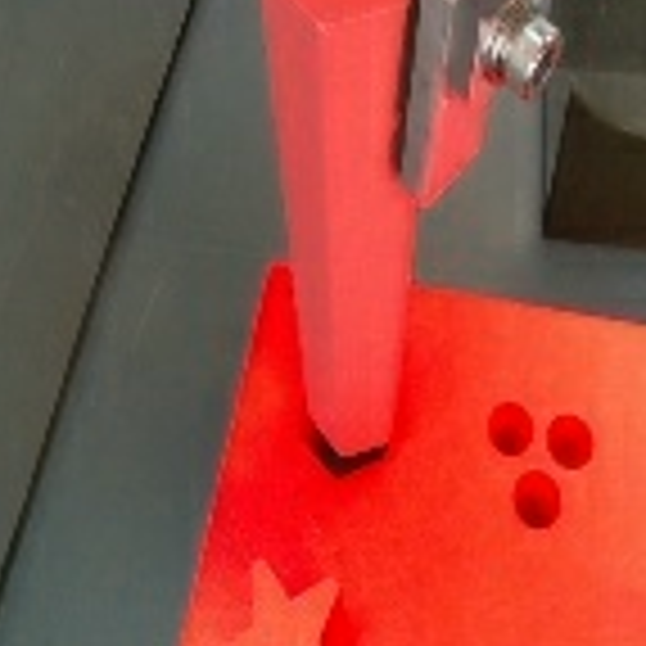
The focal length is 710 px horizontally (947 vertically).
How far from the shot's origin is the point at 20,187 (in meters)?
0.321

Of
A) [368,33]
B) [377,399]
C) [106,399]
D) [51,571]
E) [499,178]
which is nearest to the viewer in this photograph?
[368,33]

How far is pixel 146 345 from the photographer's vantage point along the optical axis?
333 mm

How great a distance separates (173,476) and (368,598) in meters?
0.110

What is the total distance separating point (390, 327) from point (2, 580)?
0.665ft

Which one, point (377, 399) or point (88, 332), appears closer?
point (377, 399)

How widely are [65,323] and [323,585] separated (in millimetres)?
190

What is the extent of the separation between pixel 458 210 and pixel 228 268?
0.114 meters

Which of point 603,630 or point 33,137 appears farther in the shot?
point 33,137

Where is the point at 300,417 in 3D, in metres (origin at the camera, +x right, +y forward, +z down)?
(-0.008, 0.260, 0.025)

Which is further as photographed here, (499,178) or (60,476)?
(499,178)

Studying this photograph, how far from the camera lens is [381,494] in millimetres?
246

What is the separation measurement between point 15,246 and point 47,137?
0.146 ft

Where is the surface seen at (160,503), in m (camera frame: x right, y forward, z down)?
(-0.069, 0.305, 0.057)

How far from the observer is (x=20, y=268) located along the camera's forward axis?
1.036 feet

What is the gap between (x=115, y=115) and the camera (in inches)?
14.18

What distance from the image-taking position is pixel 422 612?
0.758 ft

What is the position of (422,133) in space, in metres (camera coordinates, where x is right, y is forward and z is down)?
(0.018, 0.127, -0.026)

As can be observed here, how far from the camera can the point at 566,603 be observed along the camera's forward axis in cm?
22.8

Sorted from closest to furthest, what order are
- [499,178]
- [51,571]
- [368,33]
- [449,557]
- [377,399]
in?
1. [368,33]
2. [377,399]
3. [449,557]
4. [51,571]
5. [499,178]

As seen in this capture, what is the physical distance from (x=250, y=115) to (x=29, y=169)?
116 millimetres

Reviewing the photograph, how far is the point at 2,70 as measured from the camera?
1.055 feet

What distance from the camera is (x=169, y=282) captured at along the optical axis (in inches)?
13.56
